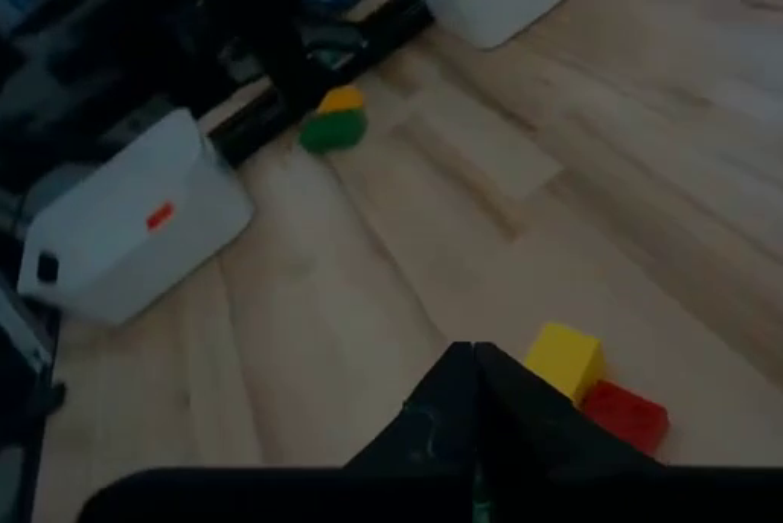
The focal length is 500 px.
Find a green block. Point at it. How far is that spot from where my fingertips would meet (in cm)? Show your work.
Where the fingertips would meet: pixel (476, 361), depth ≈ 10.9 cm
Green block: pixel (334, 130), depth ≈ 47.0 cm
Ahead = object depth - fingertip depth = 47.0 - 10.9 = 36.1 cm
Right of the fingertips ≈ -10.0 cm
Down from the fingertips ≈ -15.8 cm
Distance = √(ahead² + right² + down²) = √(36.1² + (-10.0)² + (-15.8)²) = 40.7 cm
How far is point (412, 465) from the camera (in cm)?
5.7
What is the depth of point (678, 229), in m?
0.280
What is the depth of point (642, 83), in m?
0.360
